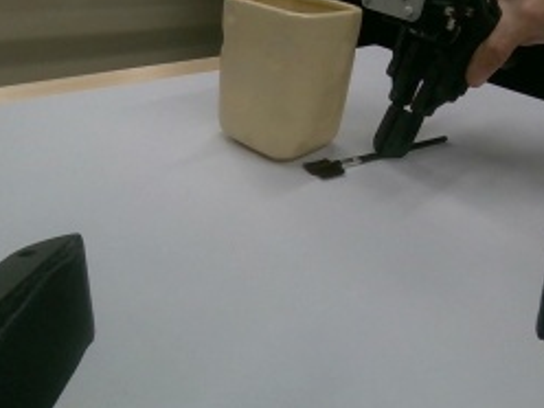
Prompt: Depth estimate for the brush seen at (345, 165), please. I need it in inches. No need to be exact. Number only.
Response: 15

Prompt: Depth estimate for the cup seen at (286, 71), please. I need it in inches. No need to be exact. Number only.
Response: 13

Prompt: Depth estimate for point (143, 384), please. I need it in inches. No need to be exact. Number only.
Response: 8

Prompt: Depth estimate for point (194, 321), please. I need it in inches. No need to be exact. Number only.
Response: 9

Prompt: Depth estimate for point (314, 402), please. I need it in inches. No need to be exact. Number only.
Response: 8

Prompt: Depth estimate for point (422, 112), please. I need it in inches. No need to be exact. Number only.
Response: 15

